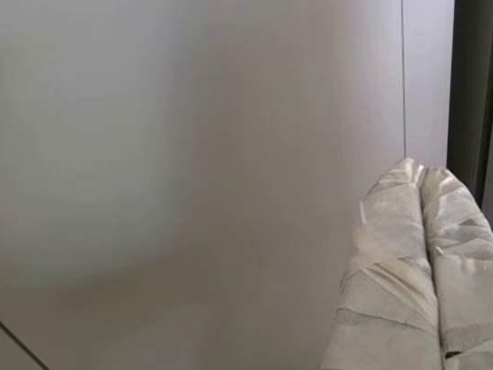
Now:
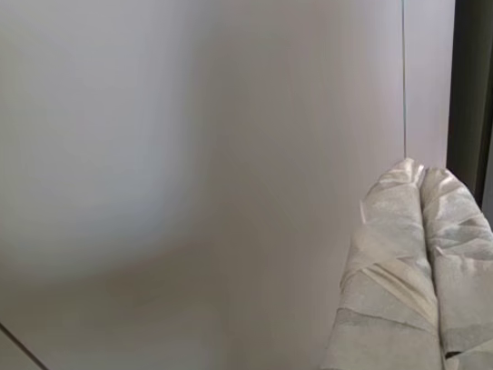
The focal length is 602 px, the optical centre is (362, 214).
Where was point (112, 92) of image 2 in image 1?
[113, 94]
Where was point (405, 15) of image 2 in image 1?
[404, 17]
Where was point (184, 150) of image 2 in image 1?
[185, 152]
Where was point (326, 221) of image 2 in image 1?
[326, 223]
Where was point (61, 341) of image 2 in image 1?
[63, 342]
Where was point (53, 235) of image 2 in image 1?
[54, 237]
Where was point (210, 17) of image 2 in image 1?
[210, 20]
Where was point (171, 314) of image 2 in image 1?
[172, 315]
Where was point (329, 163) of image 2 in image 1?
[329, 165]
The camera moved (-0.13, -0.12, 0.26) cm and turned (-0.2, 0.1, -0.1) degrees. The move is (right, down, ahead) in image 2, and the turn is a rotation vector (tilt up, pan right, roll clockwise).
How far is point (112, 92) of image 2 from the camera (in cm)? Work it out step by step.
Match in image 1: (113, 94)
Lens distortion: small
Corrected for the turn = (113, 94) rotated by (0.2, -0.1, 0.1) degrees = (112, 91)
Shift in y = 91 - 92 = -1 px, too small to triangulate
Depth by eye ≈ 46.3 cm
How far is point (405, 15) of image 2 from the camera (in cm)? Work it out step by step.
Match in image 1: (404, 17)
Lens distortion: small
Corrected for the turn = (404, 17) rotated by (0.2, -0.1, 0.1) degrees = (403, 15)
Shift in x = 403 - 405 = -2 px, too small to triangulate
Depth by eye ≈ 59.3 cm
